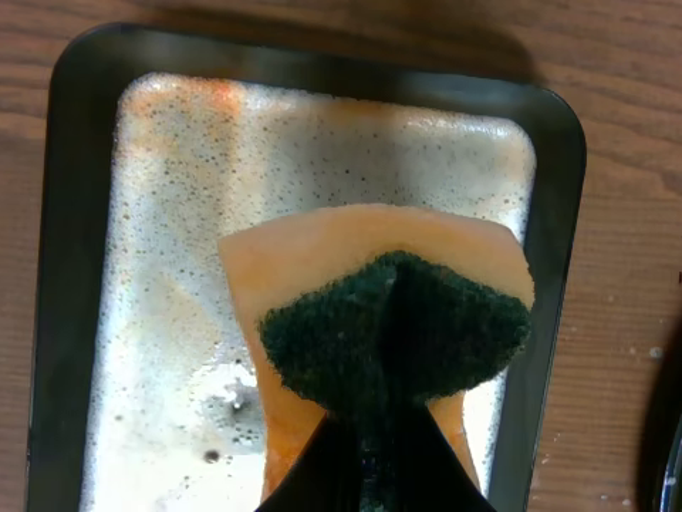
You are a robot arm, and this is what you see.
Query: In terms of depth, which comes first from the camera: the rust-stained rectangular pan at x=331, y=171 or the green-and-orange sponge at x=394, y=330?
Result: green-and-orange sponge
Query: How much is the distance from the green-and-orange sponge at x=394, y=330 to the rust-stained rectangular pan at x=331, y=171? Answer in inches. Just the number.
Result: 4.3
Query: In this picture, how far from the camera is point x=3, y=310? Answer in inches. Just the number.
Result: 8.4
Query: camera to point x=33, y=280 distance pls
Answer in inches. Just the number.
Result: 8.3
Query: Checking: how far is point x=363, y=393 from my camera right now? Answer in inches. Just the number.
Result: 3.4
